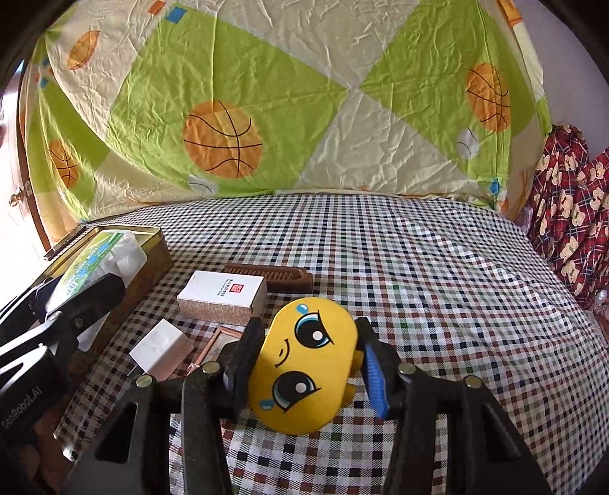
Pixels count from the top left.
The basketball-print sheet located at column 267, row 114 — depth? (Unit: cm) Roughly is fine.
34 cm, roughly.
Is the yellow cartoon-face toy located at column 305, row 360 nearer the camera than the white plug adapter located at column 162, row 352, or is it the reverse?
Going with the yellow cartoon-face toy.
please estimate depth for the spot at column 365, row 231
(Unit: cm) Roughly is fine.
Maybe 33 cm.
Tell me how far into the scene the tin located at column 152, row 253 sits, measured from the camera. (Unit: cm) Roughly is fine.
Roughly 23 cm from the viewpoint.
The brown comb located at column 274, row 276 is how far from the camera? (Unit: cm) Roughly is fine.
Roughly 23 cm from the viewpoint.
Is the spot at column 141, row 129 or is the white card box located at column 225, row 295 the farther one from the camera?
The spot at column 141, row 129 sits farther back.
